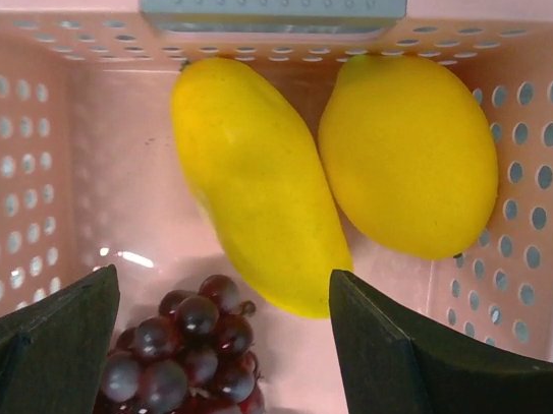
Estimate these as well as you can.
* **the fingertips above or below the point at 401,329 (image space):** above
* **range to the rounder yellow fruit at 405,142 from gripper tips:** 8 cm
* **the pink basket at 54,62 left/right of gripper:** left
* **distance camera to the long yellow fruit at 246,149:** 17 cm
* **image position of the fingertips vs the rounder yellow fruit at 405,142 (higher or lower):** lower
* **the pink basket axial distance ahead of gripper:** 9 cm
